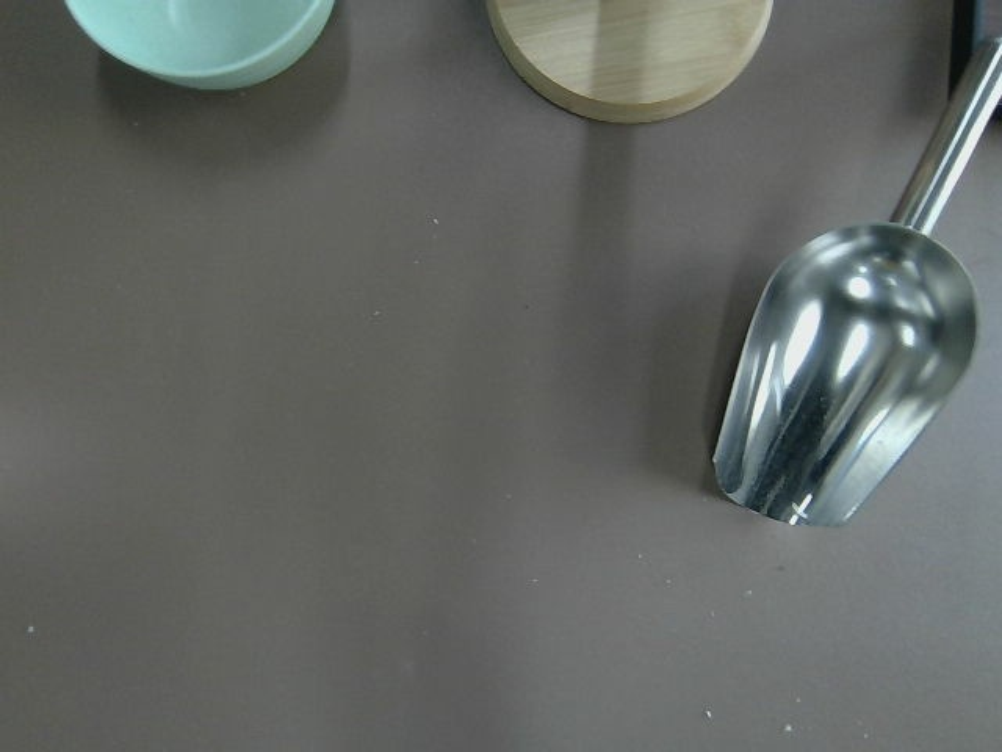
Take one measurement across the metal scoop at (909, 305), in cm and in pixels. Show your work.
Actual size ≈ 8.6 cm
Opposite edges: (823, 234), (971, 356)
Apparent size = √((971 − 823)² + (356 − 234)²) = 192 px
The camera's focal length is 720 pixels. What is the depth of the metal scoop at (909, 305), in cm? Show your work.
Distance from the camera = focal length × actual size ÷ apparent size = 720 × 8.6 ÷ 192 = 32.2 cm
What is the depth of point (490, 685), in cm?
36.1
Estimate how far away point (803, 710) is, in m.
0.357
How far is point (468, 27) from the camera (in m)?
0.384
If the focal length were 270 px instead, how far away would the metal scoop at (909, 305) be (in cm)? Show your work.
Distance from the camera = focal length × actual size ÷ apparent size = 270 × 8.6 ÷ 192 = 12.1 cm
